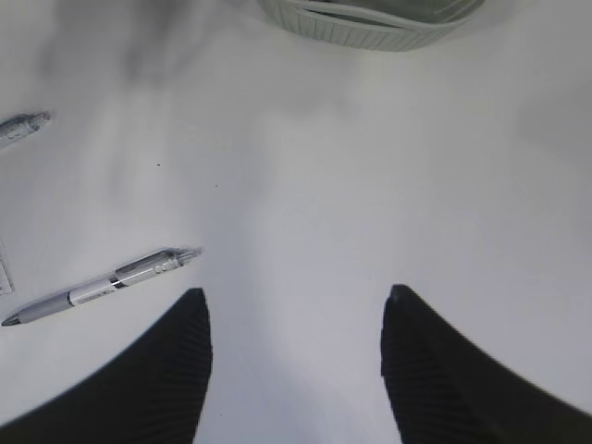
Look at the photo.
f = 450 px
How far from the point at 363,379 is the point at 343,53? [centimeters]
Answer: About 24.8 cm
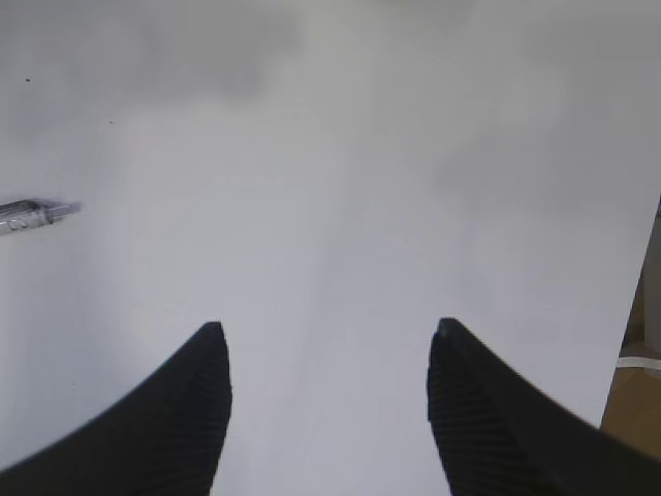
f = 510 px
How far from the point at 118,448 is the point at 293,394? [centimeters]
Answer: About 28.0 cm
